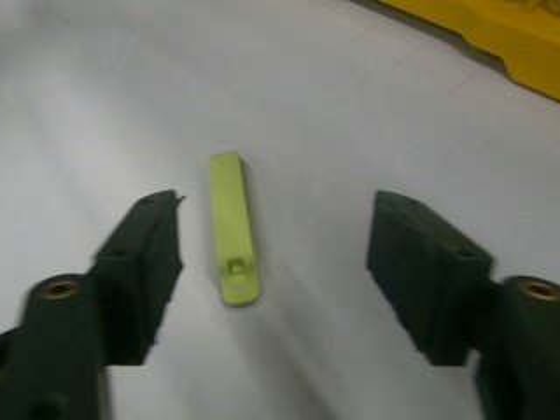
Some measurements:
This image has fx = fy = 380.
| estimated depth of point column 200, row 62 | 211 mm |
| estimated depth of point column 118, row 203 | 162 mm |
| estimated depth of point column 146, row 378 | 123 mm |
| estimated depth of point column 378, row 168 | 165 mm |
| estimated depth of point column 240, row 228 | 143 mm |
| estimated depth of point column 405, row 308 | 83 mm |
